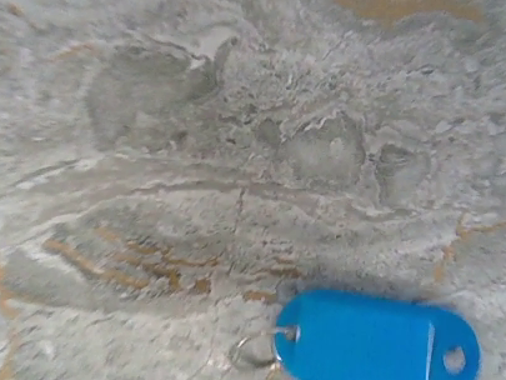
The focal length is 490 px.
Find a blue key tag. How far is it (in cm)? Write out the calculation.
Position in the image: (355, 343)
Edge pixels: (276, 333), (479, 360)
Apparent span = sqrt((479 - 276)^2 + (360 - 333)^2) = 205 px
Physical span ≈ 4.7 cm
Distance = focal length * physical span / apparent span = 490 * 4.7 / 205 = 11.2 cm
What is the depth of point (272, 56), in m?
0.107
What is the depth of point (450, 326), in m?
0.112
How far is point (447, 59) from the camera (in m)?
0.105
